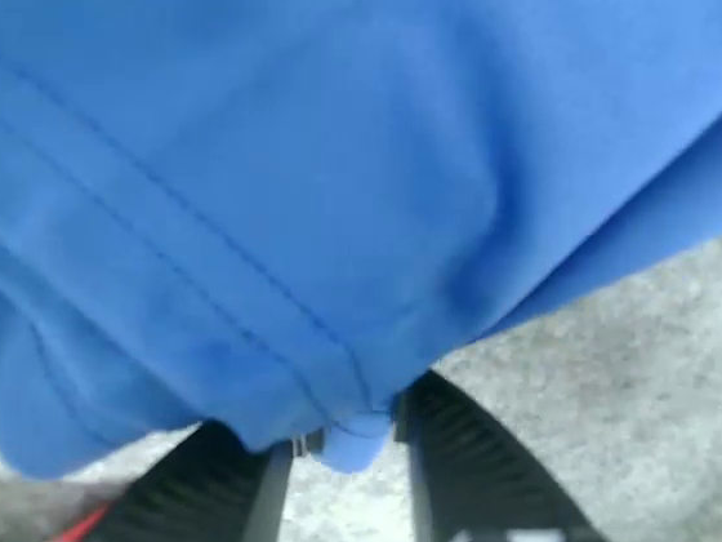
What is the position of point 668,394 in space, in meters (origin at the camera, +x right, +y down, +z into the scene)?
(0.082, 0.033, 0.157)

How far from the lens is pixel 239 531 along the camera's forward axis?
0.272 ft

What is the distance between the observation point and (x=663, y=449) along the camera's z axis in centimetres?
16.9

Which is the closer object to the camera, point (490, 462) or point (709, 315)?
point (490, 462)

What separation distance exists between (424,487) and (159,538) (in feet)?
0.129

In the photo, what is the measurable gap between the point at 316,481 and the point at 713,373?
0.108 m

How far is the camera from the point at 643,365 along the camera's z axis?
0.149m

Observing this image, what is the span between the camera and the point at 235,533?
0.269 feet

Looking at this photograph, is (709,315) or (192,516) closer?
(192,516)

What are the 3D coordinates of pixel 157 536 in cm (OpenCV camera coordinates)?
(-2.8, 3.6, 7.9)

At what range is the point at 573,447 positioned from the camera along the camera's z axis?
162mm

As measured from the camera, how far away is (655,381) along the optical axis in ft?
0.503

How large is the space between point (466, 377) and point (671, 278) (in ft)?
0.169

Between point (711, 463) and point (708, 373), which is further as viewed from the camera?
point (711, 463)

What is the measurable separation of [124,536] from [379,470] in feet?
0.271

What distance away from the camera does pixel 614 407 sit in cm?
15.6

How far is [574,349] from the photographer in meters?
0.141

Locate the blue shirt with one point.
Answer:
[325, 199]
